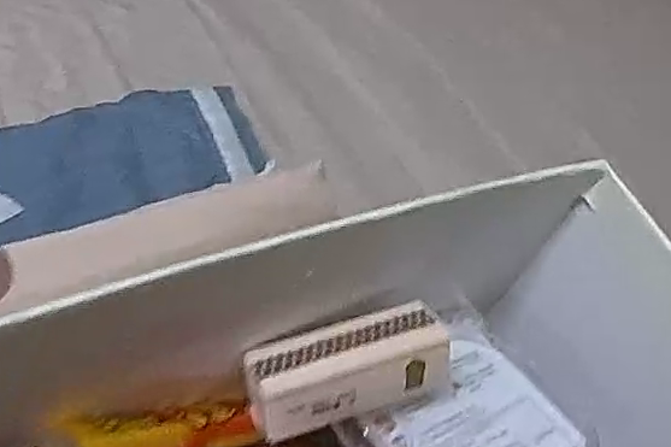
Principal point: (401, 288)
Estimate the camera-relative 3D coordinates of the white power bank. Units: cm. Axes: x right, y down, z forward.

(-1.4, 1.6, 19.7)

